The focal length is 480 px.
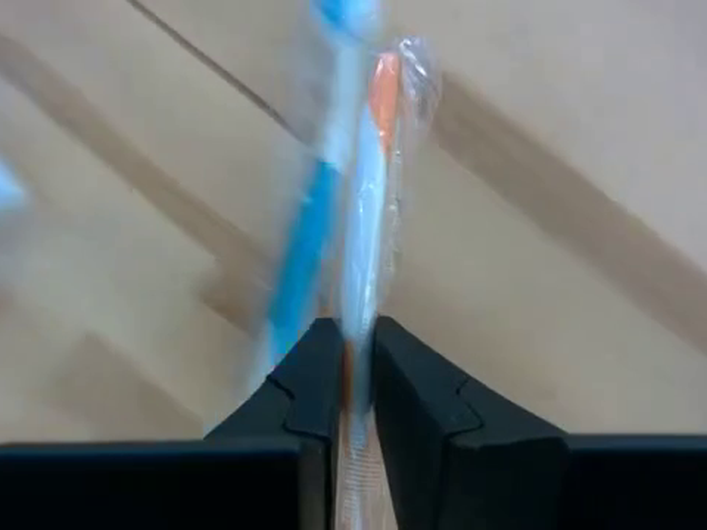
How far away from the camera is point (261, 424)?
0.200 ft

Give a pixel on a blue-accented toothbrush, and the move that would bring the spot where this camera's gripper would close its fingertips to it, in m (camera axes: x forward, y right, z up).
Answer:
(302, 265), offset (0.028, -0.017, 0.017)

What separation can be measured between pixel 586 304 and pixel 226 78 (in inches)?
4.96

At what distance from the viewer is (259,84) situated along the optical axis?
5.64 inches

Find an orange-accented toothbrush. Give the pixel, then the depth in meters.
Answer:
(376, 162), 0.134 meters

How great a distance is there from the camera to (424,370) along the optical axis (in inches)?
3.16

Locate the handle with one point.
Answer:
(363, 301)

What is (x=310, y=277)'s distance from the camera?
0.138 meters

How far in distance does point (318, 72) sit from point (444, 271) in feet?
0.228

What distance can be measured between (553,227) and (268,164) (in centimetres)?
8.6

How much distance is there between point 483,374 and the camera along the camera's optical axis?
145mm

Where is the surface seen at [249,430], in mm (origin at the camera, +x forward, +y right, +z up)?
(59, -13, -21)

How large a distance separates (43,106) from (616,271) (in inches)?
7.12

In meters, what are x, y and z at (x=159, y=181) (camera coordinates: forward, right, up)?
(0.144, -0.060, 0.026)

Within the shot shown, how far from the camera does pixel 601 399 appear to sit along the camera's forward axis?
0.475 feet

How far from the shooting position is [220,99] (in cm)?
14.3

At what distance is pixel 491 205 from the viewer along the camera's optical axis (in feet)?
0.471
